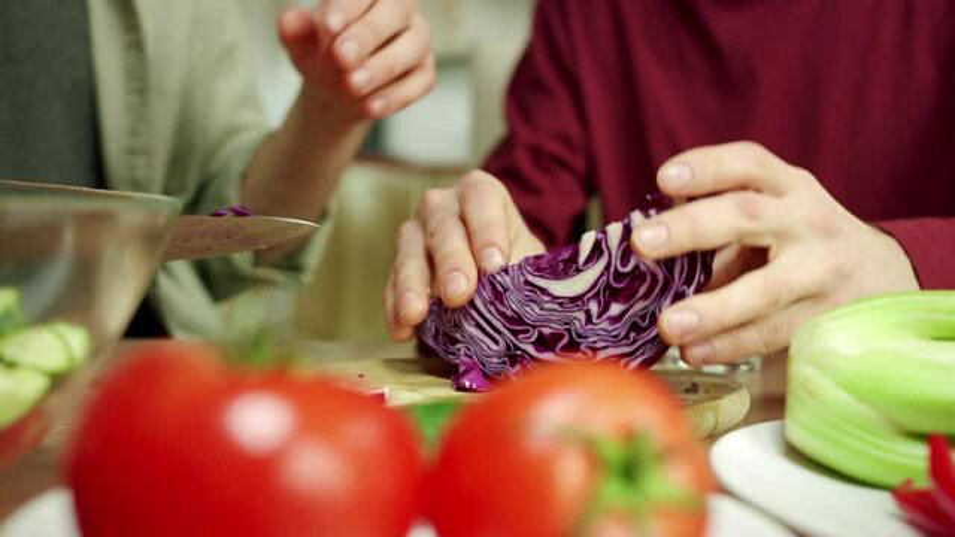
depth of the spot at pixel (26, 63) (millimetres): 906
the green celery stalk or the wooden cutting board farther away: wooden cutting board
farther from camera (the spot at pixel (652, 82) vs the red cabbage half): spot at pixel (652, 82)
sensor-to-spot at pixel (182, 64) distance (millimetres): 970
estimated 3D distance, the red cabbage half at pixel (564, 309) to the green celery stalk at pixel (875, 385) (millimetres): 176
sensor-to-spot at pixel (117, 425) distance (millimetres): 393
